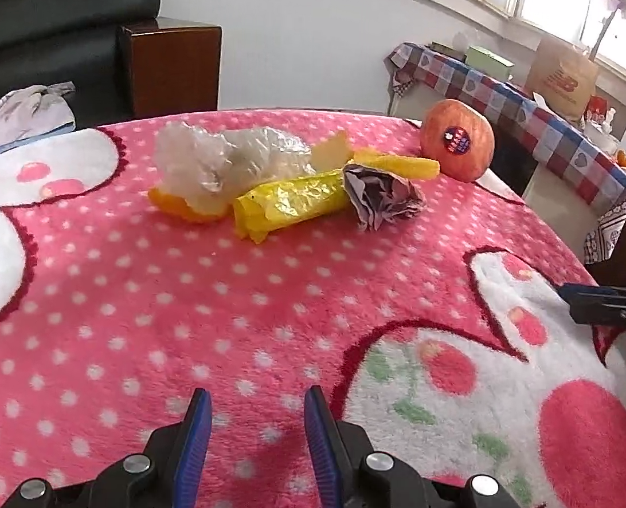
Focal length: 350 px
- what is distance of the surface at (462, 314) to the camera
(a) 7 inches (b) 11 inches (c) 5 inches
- a
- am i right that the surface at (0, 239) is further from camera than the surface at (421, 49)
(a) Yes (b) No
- b
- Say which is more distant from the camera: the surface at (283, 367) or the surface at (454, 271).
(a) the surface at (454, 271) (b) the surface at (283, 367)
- a
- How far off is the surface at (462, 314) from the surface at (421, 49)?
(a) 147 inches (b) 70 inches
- b
